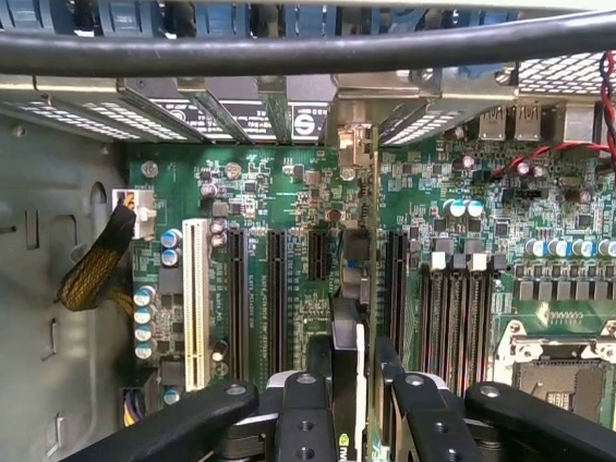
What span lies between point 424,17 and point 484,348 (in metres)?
0.18

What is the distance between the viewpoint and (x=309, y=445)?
0.264ft

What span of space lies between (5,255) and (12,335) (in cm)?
2.7

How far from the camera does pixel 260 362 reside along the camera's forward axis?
0.23 m

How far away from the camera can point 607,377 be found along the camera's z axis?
23.3cm

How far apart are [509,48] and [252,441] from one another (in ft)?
0.32

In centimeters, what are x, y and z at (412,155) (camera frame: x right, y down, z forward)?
(5.4, -3.9, 22.2)

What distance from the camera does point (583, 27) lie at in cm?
6.9

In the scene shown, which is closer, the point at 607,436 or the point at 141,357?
the point at 607,436

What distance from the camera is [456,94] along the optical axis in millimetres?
111

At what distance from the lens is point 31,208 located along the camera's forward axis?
6.01 inches

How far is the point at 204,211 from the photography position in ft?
0.73

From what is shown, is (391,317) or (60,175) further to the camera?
(391,317)

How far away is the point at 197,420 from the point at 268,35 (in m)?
0.09

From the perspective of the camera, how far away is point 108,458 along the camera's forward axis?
7.8cm

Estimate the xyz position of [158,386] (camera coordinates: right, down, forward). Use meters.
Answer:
(-0.077, 0.081, 0.222)

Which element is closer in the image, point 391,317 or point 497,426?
point 497,426

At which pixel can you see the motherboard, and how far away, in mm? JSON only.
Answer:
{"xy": [482, 190], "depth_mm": 224}

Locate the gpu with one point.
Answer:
(353, 300)
